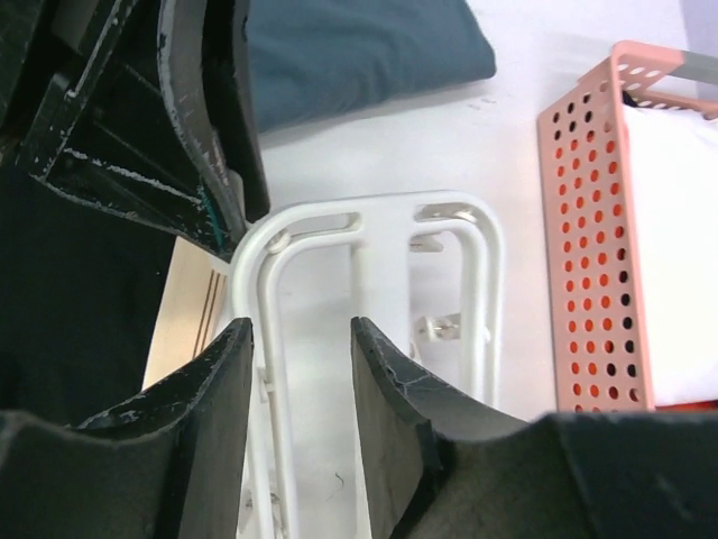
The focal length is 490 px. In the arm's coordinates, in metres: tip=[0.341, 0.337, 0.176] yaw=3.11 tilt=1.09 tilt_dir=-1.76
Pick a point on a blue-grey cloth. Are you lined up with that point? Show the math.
Blue-grey cloth: pixel (346, 55)
Spot straight below the gripper: (273, 331)
Offset right in the image ≈ 0.068 m
Offset up in the image ≈ 0.187 m
Image right, in the arm's axes = (cos(yaw), sin(yaw)) = (cos(3.11), sin(3.11)) = (-1.000, 0.032)
Image up, in the arm's axes = (-sin(yaw), cos(yaw)) = (-0.032, -1.000)
Move = offset right × image right + offset up × image up = 0.068 × (-1.000, 0.032) + 0.187 × (-0.032, -1.000) = (-0.074, -0.185) m
New position = tip + move = (0.341, 0.337) + (-0.074, -0.185) = (0.267, 0.152) m
Length of the move = √((-0.074)² + (-0.185)²) = 0.199 m
Lined up (within 0.02 m)? 0.199 ≥ 0.02, so no
